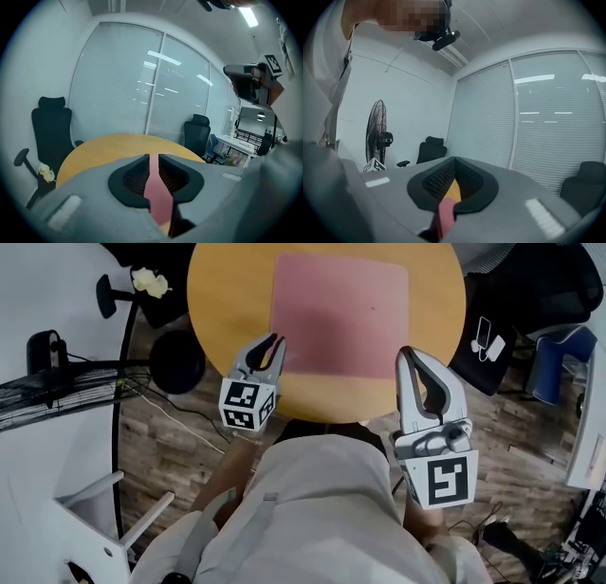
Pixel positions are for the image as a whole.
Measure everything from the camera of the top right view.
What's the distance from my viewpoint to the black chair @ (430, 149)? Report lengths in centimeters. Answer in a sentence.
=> The range from the camera to the black chair @ (430, 149) is 131.9 cm.
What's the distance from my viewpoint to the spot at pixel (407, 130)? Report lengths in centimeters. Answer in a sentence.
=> The range from the camera to the spot at pixel (407, 130) is 122.7 cm.
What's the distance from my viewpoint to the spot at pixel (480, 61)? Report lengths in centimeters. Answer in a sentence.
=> The range from the camera to the spot at pixel (480, 61) is 115.9 cm.
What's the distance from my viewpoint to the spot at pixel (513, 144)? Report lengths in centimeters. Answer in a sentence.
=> The range from the camera to the spot at pixel (513, 144) is 61.9 cm.
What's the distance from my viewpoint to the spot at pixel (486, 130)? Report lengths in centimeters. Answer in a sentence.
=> The range from the camera to the spot at pixel (486, 130) is 89.1 cm.
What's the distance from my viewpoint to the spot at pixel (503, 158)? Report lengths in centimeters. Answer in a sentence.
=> The range from the camera to the spot at pixel (503, 158) is 66.9 cm.
